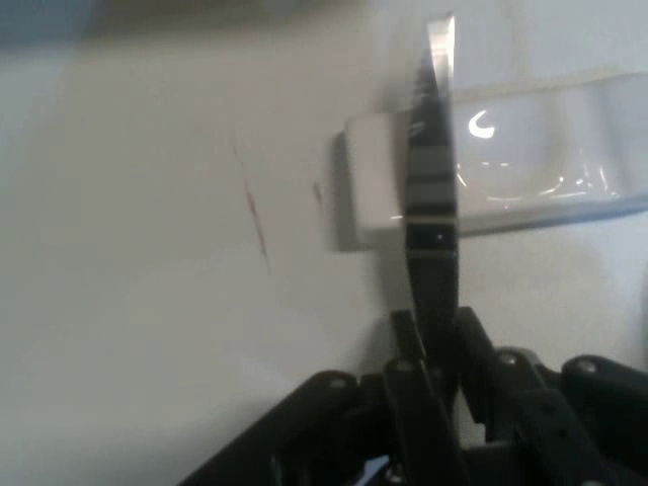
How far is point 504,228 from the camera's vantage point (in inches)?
8.44

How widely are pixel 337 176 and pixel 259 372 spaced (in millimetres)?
75

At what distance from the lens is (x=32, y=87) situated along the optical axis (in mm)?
237

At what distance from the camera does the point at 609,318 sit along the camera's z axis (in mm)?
208

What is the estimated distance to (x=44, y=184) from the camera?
0.756ft

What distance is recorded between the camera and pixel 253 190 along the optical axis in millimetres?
224

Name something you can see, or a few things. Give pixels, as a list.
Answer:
- metal knife (430,203)

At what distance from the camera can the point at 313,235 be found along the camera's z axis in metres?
0.220

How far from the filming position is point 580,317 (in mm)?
209

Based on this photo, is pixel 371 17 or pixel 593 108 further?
pixel 371 17

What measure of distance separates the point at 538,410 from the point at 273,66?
16.5 centimetres

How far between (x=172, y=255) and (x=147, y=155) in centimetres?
3.9

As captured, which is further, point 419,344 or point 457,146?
point 457,146

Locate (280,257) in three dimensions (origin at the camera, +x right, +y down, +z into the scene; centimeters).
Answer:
(-1.6, 0.6, 22.0)

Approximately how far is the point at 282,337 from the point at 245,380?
2.0cm

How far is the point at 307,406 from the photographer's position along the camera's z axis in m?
0.124

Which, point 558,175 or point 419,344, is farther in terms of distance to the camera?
point 558,175

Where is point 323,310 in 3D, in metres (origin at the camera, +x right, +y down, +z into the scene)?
(0.000, 0.024, 0.216)
